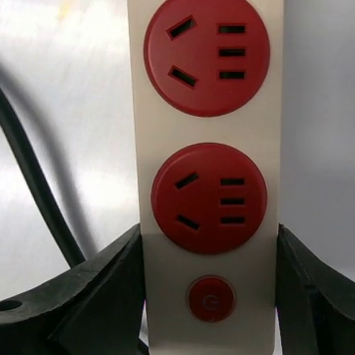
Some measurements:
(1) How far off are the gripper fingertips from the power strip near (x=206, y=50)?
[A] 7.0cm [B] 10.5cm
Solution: A
